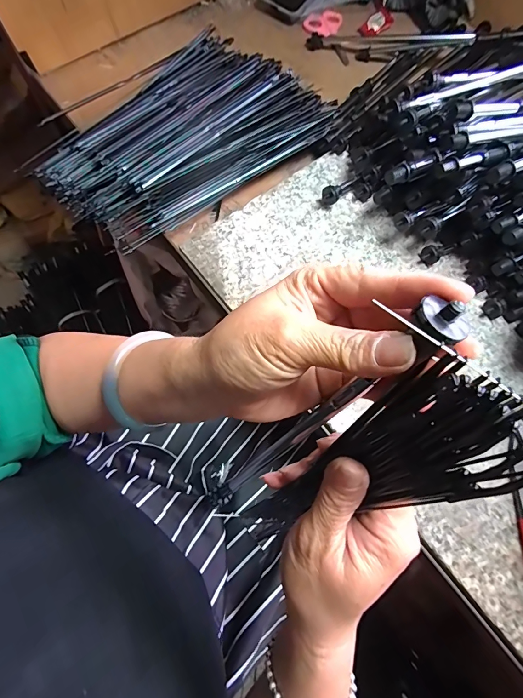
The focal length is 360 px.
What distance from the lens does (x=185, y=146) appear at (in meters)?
0.406

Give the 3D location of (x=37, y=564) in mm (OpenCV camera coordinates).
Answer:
(-126, 121, 203)

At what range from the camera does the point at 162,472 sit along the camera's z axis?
1.416 feet

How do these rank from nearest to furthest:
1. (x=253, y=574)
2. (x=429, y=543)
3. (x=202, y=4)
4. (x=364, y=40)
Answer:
1. (x=429, y=543)
2. (x=253, y=574)
3. (x=364, y=40)
4. (x=202, y=4)

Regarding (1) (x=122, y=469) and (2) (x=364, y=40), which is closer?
(1) (x=122, y=469)

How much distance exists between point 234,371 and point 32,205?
4.242 ft

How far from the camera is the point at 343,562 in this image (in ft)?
0.586

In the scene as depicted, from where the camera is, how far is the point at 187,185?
0.408 metres

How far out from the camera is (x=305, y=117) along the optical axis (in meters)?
0.435

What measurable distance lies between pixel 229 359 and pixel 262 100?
15.73 inches

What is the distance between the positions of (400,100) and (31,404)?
1.392ft

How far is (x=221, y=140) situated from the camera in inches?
16.42

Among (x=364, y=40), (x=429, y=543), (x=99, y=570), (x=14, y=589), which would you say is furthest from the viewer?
(x=364, y=40)

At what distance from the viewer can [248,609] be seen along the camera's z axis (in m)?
0.385

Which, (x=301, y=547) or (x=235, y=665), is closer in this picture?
(x=301, y=547)

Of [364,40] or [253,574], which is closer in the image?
[253,574]

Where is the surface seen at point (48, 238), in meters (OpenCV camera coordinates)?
(-0.717, -0.369, 1.201)

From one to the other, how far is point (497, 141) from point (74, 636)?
1.641ft

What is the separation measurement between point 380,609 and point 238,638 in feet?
2.254

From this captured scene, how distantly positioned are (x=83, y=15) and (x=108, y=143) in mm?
249

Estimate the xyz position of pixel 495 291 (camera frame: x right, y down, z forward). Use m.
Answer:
(0.240, -0.059, 0.377)

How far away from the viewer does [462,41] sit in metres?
0.493

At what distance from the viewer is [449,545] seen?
1.011 ft
